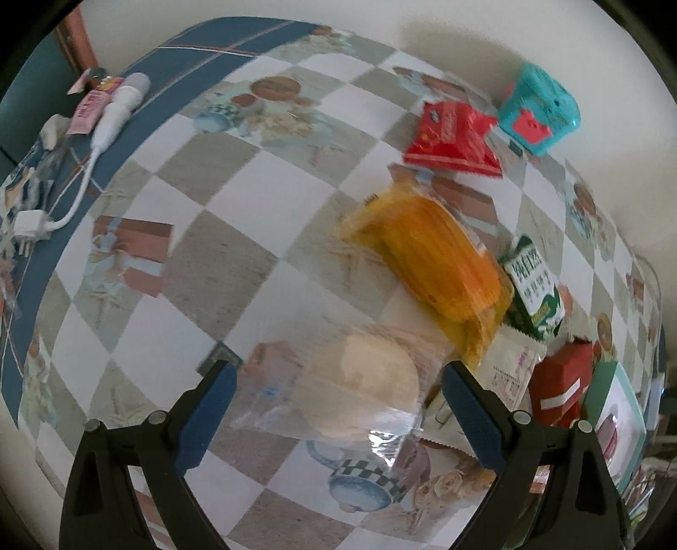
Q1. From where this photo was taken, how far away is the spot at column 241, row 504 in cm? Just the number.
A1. 11.2

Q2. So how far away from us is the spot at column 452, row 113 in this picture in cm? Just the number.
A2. 14.7

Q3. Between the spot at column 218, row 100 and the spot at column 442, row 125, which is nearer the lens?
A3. spot at column 442, row 125

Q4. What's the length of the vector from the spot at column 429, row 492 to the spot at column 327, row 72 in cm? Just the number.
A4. 36.9

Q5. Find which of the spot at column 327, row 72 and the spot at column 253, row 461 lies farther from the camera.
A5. spot at column 327, row 72

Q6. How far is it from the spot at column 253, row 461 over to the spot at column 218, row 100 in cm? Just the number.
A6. 28.6

